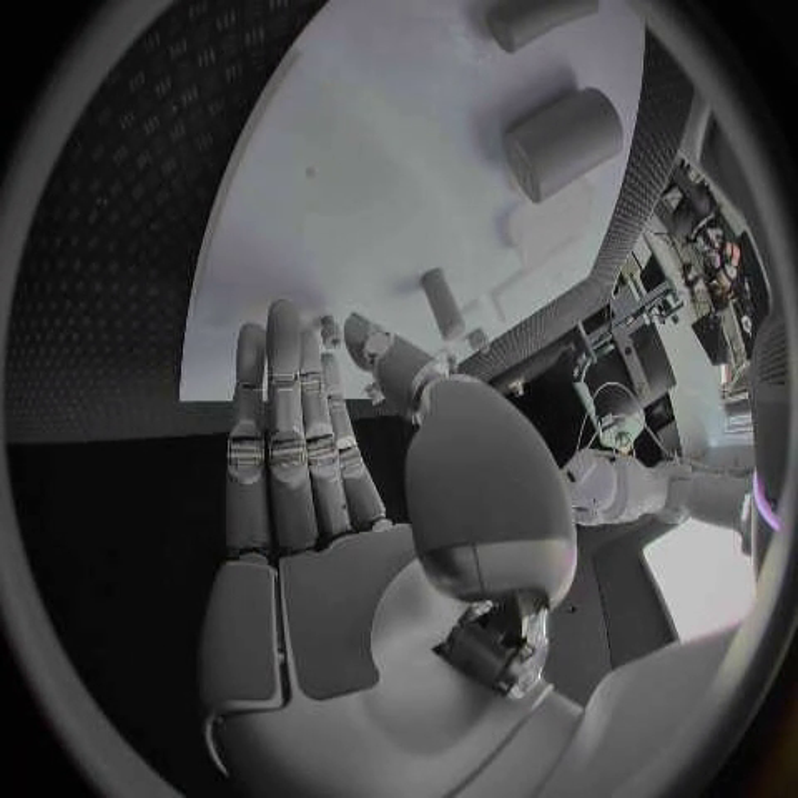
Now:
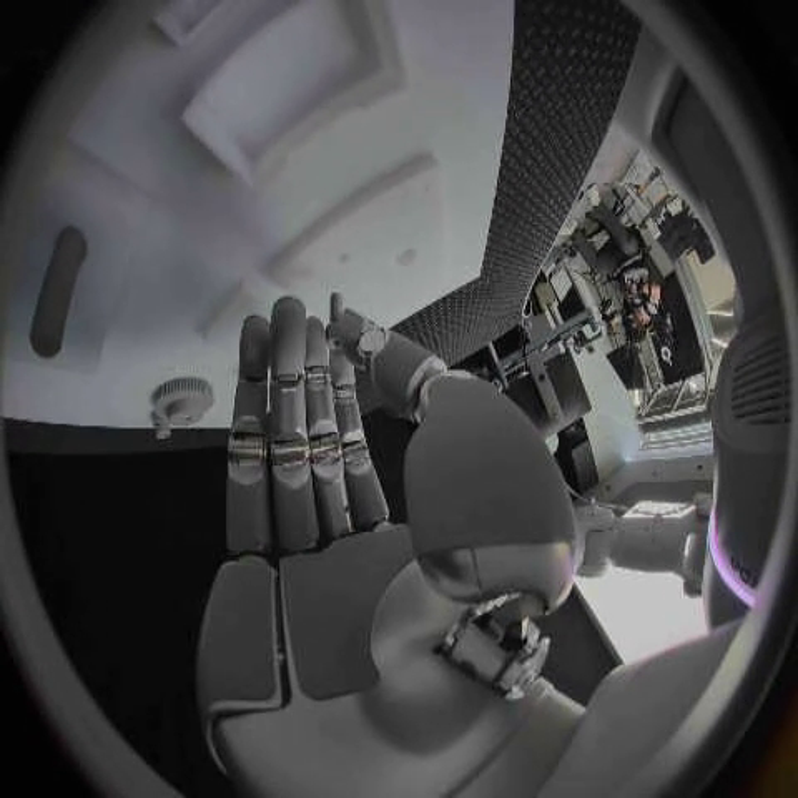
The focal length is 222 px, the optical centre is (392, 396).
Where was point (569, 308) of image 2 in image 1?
[650, 277]
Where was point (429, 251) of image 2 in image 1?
[564, 273]
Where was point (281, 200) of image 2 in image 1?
[517, 261]
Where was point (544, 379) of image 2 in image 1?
[630, 353]
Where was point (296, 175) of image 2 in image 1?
[527, 250]
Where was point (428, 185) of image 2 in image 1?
[574, 245]
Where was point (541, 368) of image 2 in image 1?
[627, 341]
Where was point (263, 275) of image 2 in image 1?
[490, 295]
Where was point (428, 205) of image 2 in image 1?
[571, 253]
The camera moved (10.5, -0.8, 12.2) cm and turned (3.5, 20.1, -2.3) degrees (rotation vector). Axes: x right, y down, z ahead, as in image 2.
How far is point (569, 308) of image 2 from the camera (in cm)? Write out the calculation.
Same point in image 1: (650, 277)
Lens distortion: too large to triangulate
Depth by eye ~ 111.5 cm
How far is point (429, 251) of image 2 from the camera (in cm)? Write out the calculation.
Same point in image 1: (564, 273)
Lens distortion: too large to triangulate
Depth by eye ~ 16.7 cm
